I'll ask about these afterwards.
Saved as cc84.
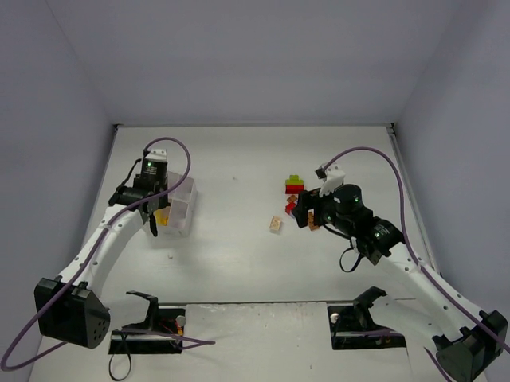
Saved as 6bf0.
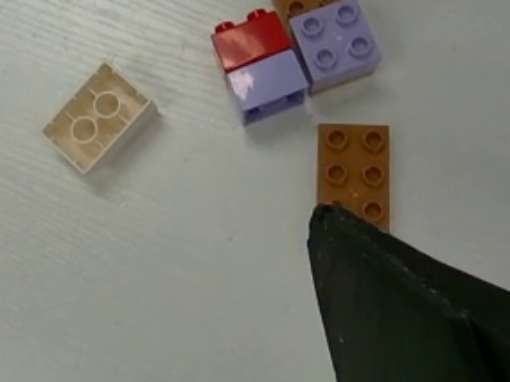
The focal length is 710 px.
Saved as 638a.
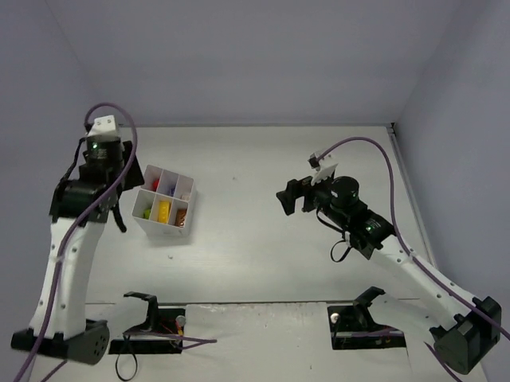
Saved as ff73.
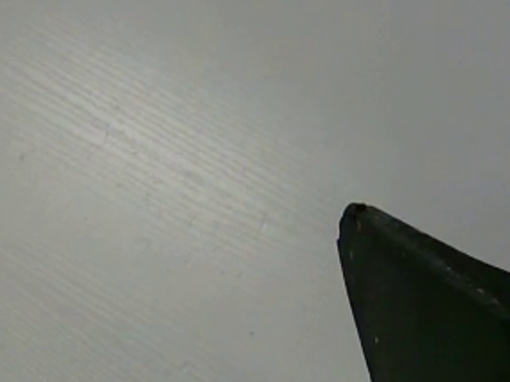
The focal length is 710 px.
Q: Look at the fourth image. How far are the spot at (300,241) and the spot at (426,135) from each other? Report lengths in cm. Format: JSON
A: {"result_cm": 8.6}
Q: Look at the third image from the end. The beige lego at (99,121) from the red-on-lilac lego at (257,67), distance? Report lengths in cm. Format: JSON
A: {"result_cm": 7.7}
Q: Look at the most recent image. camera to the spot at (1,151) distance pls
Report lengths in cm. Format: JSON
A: {"result_cm": 38.4}
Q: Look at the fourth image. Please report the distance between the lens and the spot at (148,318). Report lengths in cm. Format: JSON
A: {"result_cm": 35.7}
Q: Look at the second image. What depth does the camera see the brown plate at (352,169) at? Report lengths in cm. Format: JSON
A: {"result_cm": 33.1}
